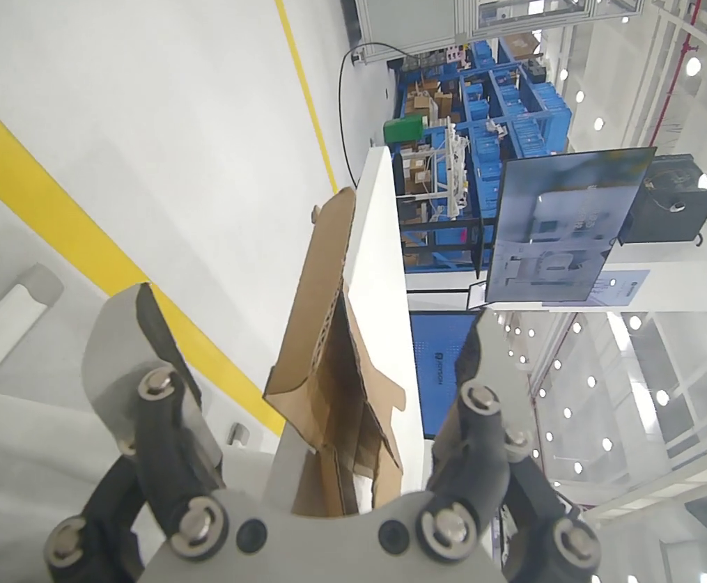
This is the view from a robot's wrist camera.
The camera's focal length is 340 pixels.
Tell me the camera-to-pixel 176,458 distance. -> 0.07 metres
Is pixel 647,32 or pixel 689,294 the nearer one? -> pixel 689,294
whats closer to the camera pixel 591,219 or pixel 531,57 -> pixel 591,219
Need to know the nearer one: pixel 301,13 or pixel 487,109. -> pixel 301,13
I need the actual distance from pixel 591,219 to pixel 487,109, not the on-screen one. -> 2.76 metres
